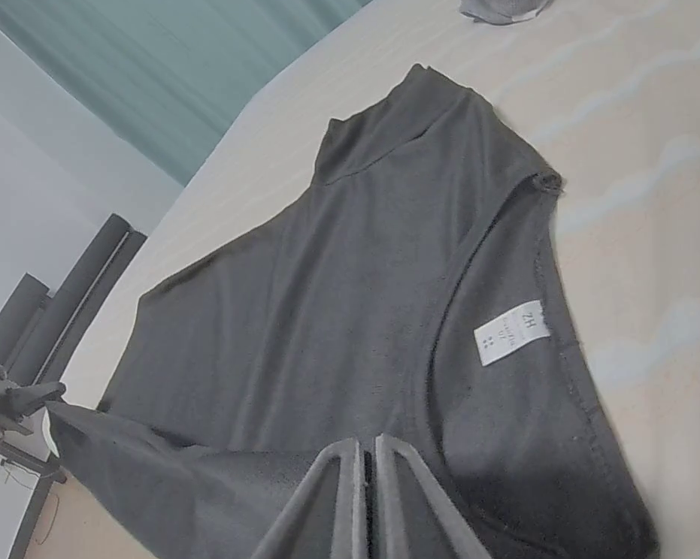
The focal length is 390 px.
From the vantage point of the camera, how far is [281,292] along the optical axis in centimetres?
29.8

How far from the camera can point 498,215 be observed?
190 millimetres

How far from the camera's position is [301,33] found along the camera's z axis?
1.501m

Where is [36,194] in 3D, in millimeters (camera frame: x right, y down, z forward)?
(-1895, -474, 1932)

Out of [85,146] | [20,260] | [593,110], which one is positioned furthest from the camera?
[85,146]

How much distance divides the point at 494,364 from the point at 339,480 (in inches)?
3.87

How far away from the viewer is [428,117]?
0.980ft

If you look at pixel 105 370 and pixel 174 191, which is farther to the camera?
pixel 174 191

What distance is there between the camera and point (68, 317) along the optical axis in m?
1.958

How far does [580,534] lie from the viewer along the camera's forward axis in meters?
0.092

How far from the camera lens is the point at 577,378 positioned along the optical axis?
127 millimetres

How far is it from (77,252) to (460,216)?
8.433 feet

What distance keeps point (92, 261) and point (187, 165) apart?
87.0 cm

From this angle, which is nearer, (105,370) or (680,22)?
(680,22)

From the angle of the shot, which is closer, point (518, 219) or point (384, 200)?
point (518, 219)

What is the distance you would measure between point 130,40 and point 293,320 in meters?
2.200

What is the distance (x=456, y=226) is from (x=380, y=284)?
56 mm

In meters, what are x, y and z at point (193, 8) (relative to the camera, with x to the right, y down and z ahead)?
(-0.734, -1.232, 1.476)

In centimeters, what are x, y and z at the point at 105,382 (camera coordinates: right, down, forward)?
(-37.7, 16.4, 54.2)

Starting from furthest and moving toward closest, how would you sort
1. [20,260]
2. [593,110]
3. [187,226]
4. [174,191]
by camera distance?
1. [174,191]
2. [20,260]
3. [187,226]
4. [593,110]

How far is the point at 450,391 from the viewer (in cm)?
15.9

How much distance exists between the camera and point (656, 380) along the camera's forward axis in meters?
0.107

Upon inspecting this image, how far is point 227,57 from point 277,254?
1760 mm
